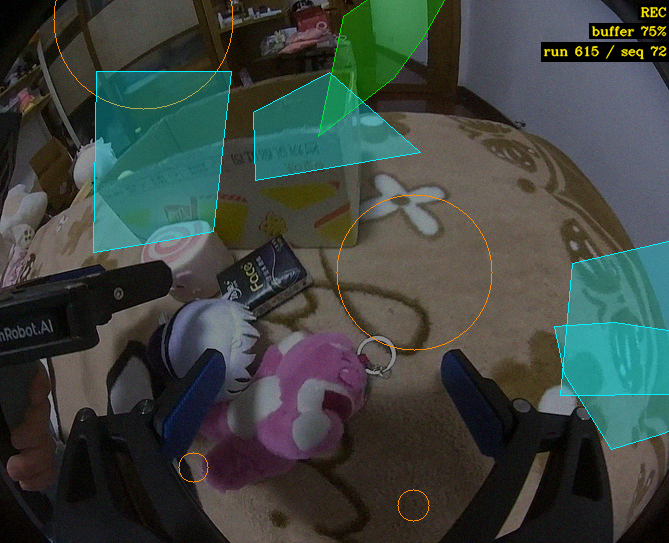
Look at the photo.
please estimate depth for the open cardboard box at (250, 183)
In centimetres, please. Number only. 16.0
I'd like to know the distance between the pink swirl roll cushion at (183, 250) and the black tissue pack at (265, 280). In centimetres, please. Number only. 6.8
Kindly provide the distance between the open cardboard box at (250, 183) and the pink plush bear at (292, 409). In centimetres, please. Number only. 14.0
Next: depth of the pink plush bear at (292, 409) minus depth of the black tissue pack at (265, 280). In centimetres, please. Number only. -7.3
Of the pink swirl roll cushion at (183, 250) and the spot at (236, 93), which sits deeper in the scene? spot at (236, 93)
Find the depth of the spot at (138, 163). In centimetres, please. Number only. 20.8
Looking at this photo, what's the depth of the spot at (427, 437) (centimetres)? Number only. 12.8
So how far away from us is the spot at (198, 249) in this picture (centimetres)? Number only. 17.2
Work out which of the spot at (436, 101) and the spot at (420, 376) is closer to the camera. spot at (420, 376)
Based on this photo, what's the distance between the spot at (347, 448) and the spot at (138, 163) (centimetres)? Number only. 33.6
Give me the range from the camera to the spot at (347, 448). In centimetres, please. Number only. 13.3
